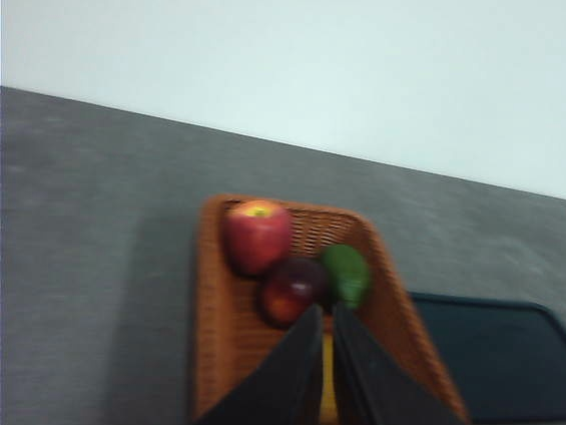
- the dark red fruit near (293,290) forward distance from tips along the gripper's pointing direction: 24 cm
- end effector tip to the green fruit near (348,273) distance: 32 cm
- fingertip-to-red apple near (257,234) lateral offset: 7 cm to the left
- the red apple near (257,234) distance to camera: 43 cm
